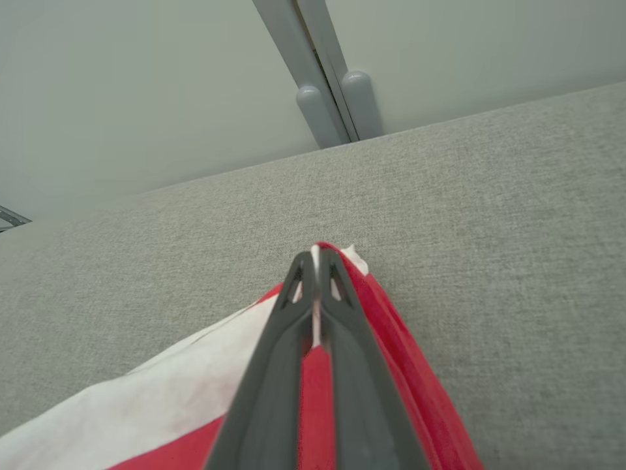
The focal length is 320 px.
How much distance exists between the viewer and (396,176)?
18.8 cm

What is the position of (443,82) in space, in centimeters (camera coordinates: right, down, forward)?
(17.4, -20.4, 43.2)

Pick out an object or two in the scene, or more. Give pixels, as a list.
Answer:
- garment (160, 404)

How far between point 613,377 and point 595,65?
44.7cm

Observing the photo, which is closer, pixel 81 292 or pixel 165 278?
pixel 165 278

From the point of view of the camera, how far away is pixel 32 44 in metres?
0.43

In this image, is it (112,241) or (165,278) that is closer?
(165,278)

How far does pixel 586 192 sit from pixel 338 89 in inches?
14.81

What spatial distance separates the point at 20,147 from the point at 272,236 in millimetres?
758

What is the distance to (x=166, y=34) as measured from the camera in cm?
40.3

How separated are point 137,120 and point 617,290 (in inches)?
24.71

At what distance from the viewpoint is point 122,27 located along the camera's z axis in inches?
15.72

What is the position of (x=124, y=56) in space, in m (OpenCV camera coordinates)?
(-0.264, -0.250, 0.435)

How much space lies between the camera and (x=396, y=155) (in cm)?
19.8

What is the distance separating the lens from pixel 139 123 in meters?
0.54

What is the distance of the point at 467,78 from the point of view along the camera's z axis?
42.2 cm

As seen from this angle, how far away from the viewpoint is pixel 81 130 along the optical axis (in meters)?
0.57

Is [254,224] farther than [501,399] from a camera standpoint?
Yes
